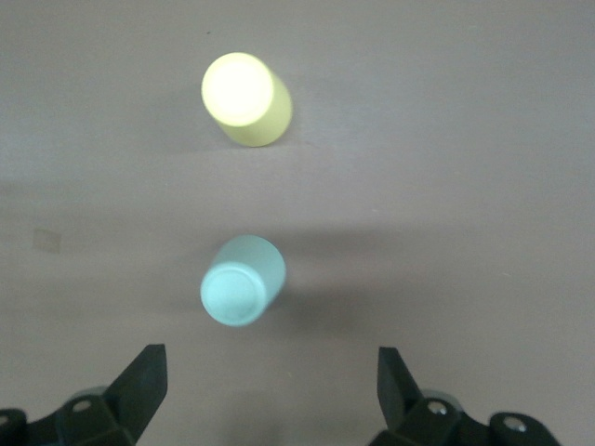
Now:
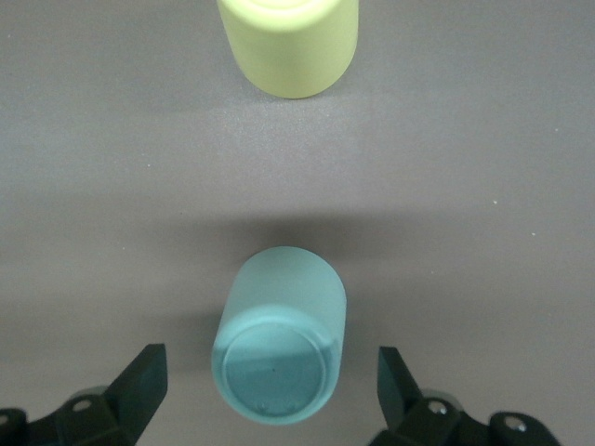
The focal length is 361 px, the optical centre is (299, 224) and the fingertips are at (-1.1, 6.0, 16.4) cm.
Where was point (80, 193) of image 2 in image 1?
[123, 202]
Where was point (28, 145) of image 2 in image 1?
[92, 171]
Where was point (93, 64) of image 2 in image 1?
[134, 123]
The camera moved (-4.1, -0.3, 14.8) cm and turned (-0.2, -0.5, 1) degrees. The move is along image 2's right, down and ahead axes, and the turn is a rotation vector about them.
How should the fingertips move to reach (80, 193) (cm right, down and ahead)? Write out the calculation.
Match in image 1: (123, 202)
Lens distortion: small
Corrected for the turn = (123, 202) rotated by (0.2, 0.5, -1) degrees = (126, 204)
Disparity in x = 126 - 80 = 46 px
Pixels from centre = 126 - 299 = -173 px
Depth = (focal length * move right - pixels from centre * move ahead) / disparity = (361 * (-4.1) - (-173) * 14.8) / 46 = (-1480.1 - (-2560.4)) / 46 = 1080.3 / 46 = 23.5 cm
Right of the camera = (x - centre x) * depth / focal length = (80 - 299) * 23.5 / 361 = -14.3 cm
Down from the camera = (y - centre y) * depth / focal length = (193 - 224) * 23.5 / 361 = -2.0 cm
Offset = (right, down, depth) - fingertips = (-14.3, -2.0, 23.5) - (-1.1, 6.0, 16.4) = (-13.2, -8.0, 7.1) cm
Is that point where the fingertips would close? no
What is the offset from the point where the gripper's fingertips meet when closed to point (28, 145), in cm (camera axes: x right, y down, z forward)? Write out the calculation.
Match in image 1: (92, 171)
Lens distortion: small
Corrected for the turn = (92, 171) rotated by (0.2, 0.5, -1) degrees = (95, 174)
Disparity in x = 95 - 28 = 67 px
Pixels from centre = 95 - 299 = -204 px
Depth = (focal length * move right - pixels from centre * move ahead) / disparity = (361 * (-4.1) - (-204) * 14.8) / 67 = (-1480.1 - (-3019.2)) / 67 = 1539.1 / 67 = 23.0 cm
Right of the camera: about -17.5 cm
Down from the camera: about -5.1 cm
Offset = (right, down, depth) - fingertips = (-17.5, -5.1, 23.0) - (-1.1, 6.0, 16.4) = (-16.4, -11.1, 6.6) cm
Is that point where the fingertips would close? no
